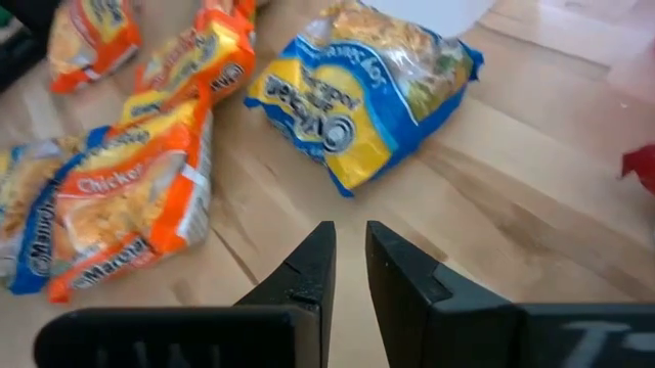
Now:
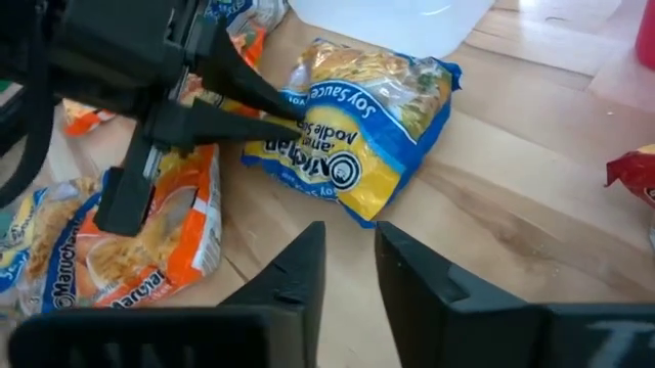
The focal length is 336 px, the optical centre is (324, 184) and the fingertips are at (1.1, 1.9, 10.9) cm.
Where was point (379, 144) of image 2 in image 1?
[379, 116]
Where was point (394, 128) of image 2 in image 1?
[398, 103]
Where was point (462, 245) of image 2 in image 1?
[457, 232]
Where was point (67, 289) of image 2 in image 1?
[44, 251]
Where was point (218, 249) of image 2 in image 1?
[205, 219]
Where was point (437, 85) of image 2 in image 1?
[454, 69]
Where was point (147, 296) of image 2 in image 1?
[129, 263]
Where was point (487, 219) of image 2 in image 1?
[488, 206]
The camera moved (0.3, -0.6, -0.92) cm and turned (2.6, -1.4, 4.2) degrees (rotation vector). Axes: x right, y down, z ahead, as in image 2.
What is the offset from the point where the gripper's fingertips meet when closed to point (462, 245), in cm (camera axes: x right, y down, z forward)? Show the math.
Match in image 1: (457, 232)
Lens distortion: small, but the point shifts too little to triangulate reliably
Depth by eye ≈ 18.3 cm
Right of the camera = (x − centre x) × depth / focal length = (462 − 324) × 18.3 / 336 = 7.5 cm
Down from the camera = (y − centre y) × depth / focal length = (245 − 184) × 18.3 / 336 = 3.3 cm
Offset = (right, down, depth) − fingertips = (7.5, 3.3, 18.3) − (1.1, 1.9, 10.9) = (6.4, 1.4, 7.4) cm
Between the fingers? no
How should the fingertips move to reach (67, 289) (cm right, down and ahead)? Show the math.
Match in image 1: (44, 251)
Lens distortion: small
With the camera's turn undone = (44, 251) rotated by (-2.6, 1.4, -4.2) degrees = (61, 285)
Disparity in x = 61 − 67 = -6 px, too small to triangulate
Depth by eye ≈ 22.5 cm
Right of the camera ≈ -17.5 cm
Down from the camera ≈ 7.2 cm
Offset = (right, down, depth) − fingertips = (-17.5, 7.2, 22.5) − (1.1, 1.9, 10.9) = (-18.6, 5.3, 11.6) cm
Between the fingers? no
